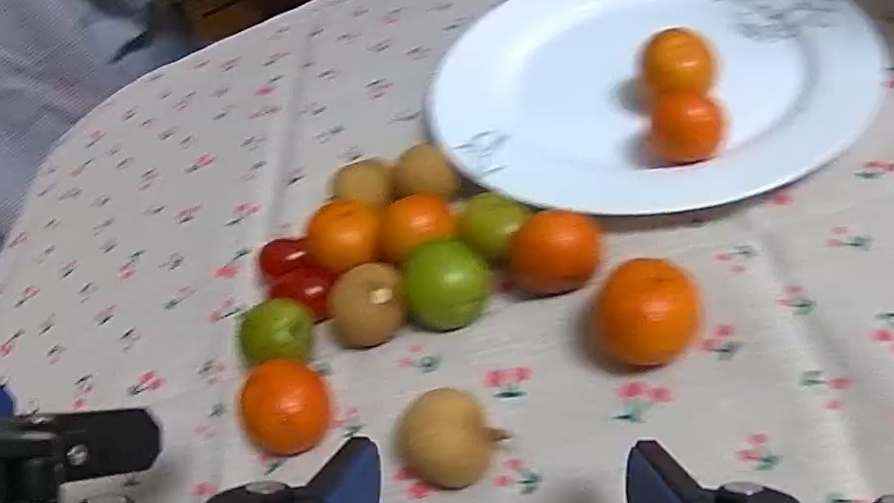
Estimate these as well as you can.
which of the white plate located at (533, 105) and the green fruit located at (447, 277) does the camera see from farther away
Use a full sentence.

Of the white plate located at (533, 105) and the green fruit located at (447, 277), the more distant from the viewpoint is the white plate.

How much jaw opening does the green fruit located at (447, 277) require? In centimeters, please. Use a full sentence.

The green fruit located at (447, 277) has a width of 2.9 cm.

